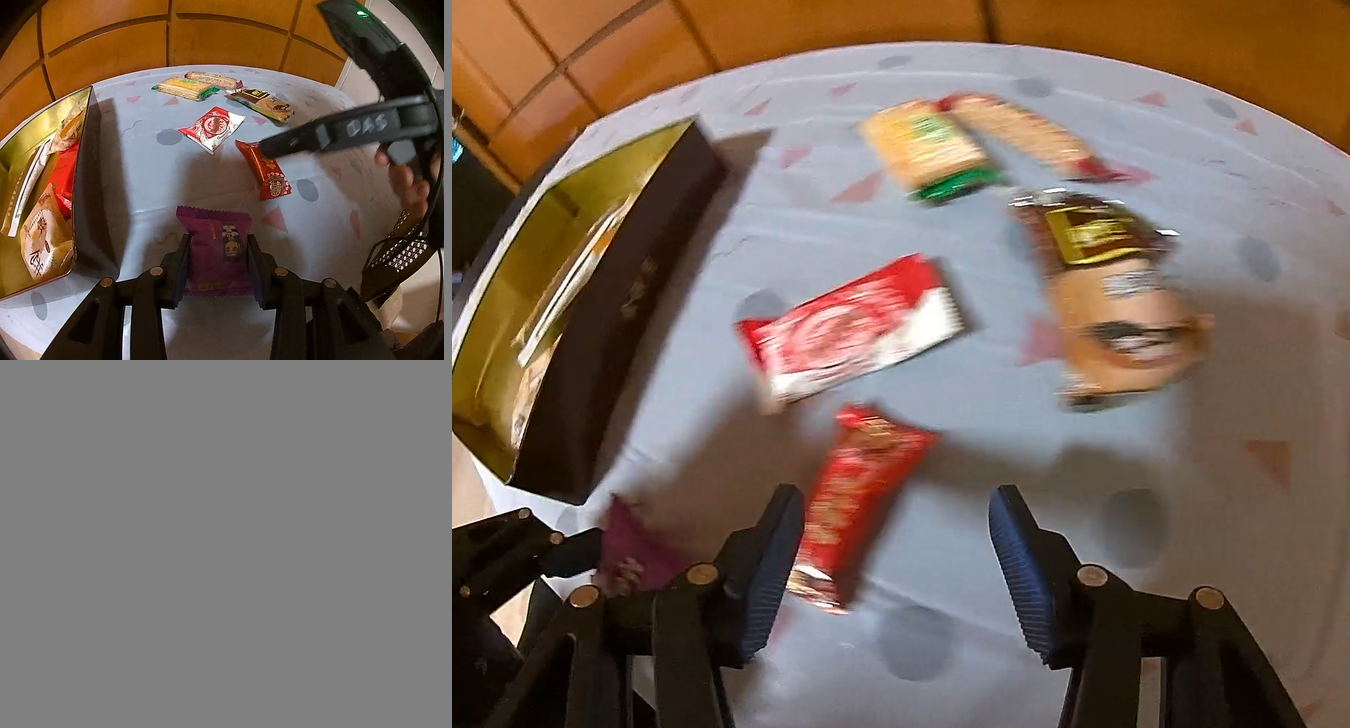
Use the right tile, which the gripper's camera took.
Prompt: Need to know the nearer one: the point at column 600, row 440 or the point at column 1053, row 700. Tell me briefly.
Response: The point at column 1053, row 700, by the look of it.

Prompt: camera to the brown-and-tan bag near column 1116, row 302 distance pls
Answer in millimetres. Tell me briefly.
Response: Maybe 146 millimetres.

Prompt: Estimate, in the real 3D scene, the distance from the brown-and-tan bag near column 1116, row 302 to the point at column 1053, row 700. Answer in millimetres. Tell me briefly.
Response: approx 156 millimetres

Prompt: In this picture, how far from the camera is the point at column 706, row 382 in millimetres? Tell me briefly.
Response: The camera is 200 millimetres from the point at column 706, row 382.

